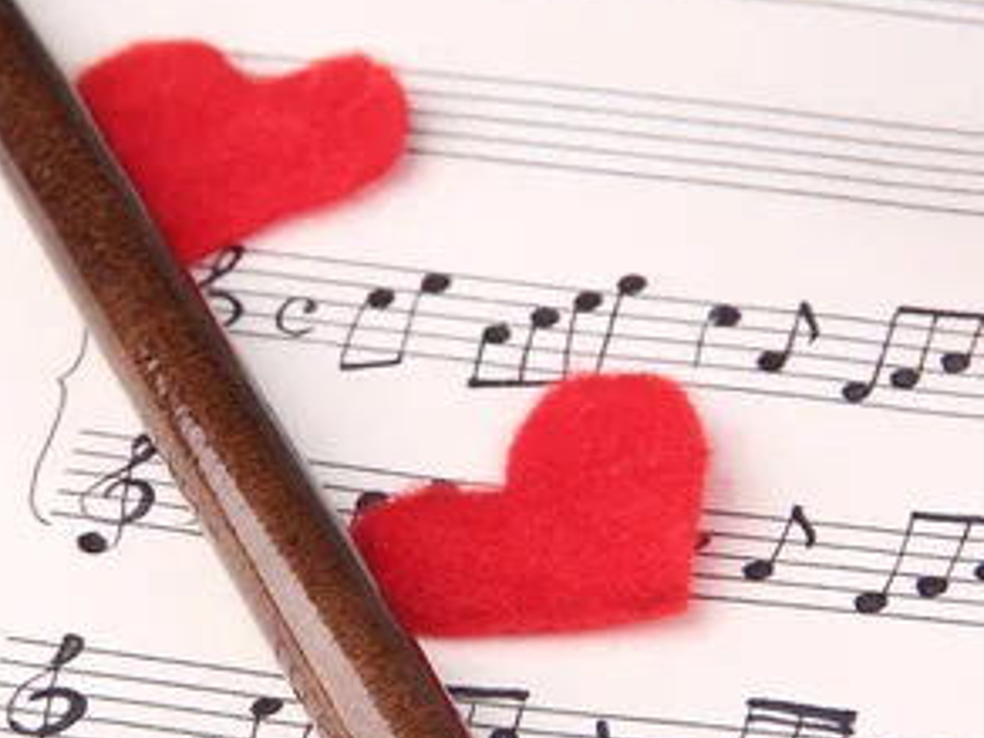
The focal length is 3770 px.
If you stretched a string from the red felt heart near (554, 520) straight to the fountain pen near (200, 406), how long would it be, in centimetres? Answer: 3.8 centimetres
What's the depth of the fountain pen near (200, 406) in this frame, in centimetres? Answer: 36.8 centimetres
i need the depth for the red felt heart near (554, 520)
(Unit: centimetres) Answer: 37.7 centimetres
